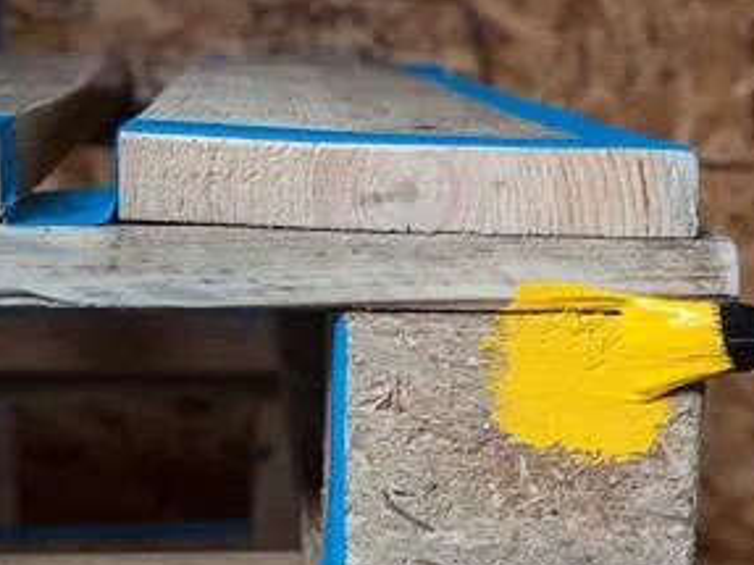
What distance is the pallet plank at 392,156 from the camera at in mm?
About 706 mm.
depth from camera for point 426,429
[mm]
About 715 mm.
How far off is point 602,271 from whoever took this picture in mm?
About 716 mm.
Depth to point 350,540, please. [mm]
About 721 mm.
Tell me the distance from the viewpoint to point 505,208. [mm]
About 715 mm.
